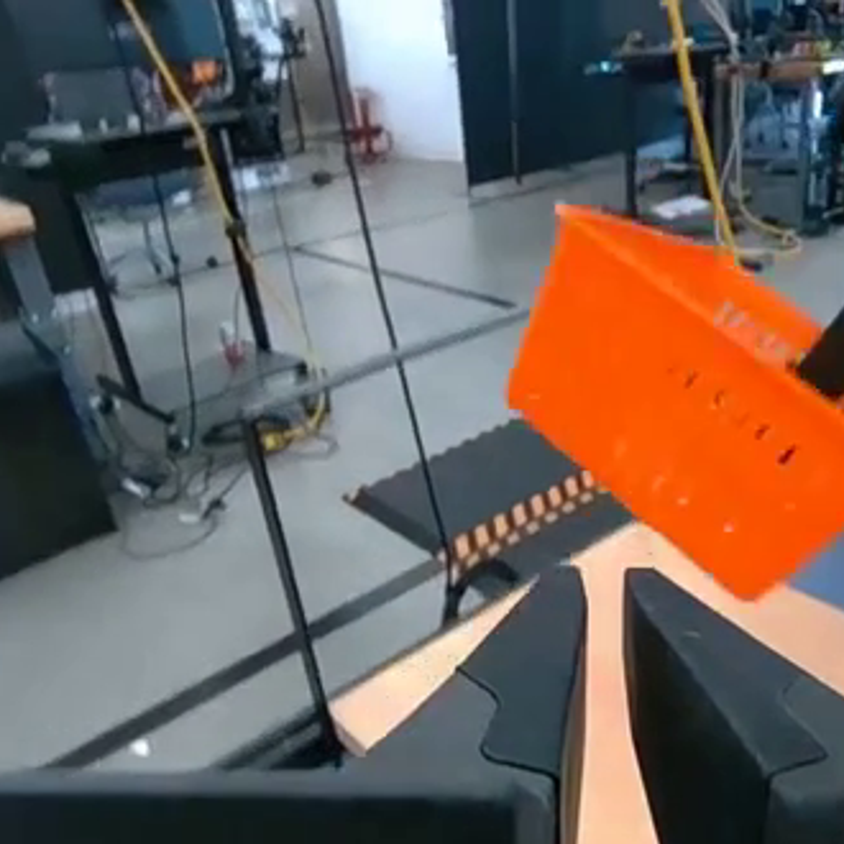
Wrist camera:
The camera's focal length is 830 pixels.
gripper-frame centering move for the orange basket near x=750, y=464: right 2.7 in and down 1.5 in
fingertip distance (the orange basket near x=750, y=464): 7.2 in
